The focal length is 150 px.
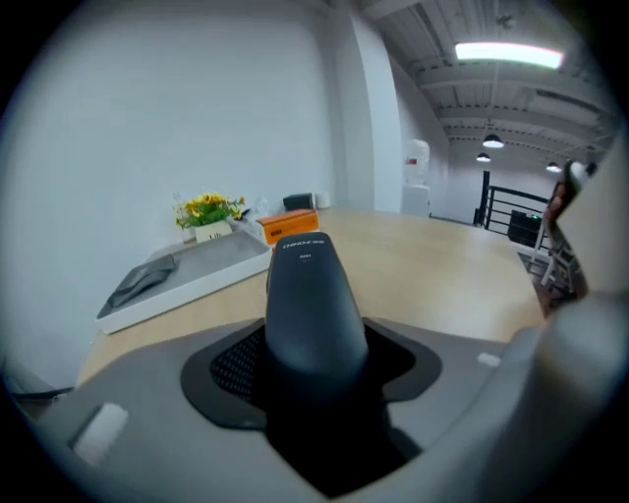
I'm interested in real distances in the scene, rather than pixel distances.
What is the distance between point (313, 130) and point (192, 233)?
3.035 feet

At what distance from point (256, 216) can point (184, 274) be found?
1.073 ft

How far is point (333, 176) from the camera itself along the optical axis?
1.012m

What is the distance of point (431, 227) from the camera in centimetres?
39.9

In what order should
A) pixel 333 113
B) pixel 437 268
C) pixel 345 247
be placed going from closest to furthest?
pixel 437 268
pixel 345 247
pixel 333 113

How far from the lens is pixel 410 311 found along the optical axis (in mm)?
151

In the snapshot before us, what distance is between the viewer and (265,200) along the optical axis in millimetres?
561

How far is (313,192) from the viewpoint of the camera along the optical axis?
94.3 centimetres

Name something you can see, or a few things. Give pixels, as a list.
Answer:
- handset [309,294]

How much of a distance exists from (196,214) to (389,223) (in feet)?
1.972

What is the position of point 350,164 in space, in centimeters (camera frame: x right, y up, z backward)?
(26.1, 63.9, -100.4)

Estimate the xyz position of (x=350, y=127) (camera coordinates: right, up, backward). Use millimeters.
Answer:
(252, 890, -878)

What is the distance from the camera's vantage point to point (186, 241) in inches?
22.26

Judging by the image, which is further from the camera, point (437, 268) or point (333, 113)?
point (333, 113)

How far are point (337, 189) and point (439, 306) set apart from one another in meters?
1.062

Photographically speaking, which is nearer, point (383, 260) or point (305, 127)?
point (383, 260)

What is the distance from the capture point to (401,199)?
1.339 m

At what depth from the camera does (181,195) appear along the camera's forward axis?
520 mm
